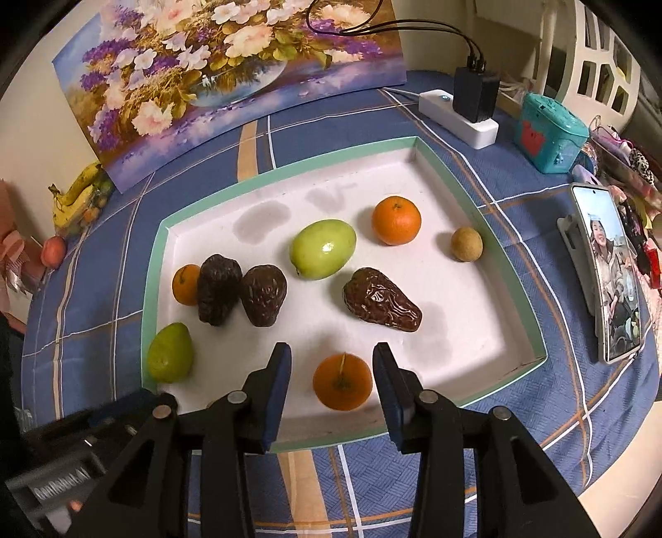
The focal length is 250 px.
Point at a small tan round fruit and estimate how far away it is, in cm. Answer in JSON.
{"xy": [465, 241], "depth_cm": 16.5}
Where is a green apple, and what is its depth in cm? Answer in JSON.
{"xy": [322, 247], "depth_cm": 16.9}
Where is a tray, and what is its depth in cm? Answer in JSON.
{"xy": [476, 340], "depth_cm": 15.4}
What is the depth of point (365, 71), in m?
0.306
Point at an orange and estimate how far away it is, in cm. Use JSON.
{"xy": [396, 217], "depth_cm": 17.3}
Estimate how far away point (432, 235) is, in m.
0.195
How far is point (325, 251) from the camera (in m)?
0.169
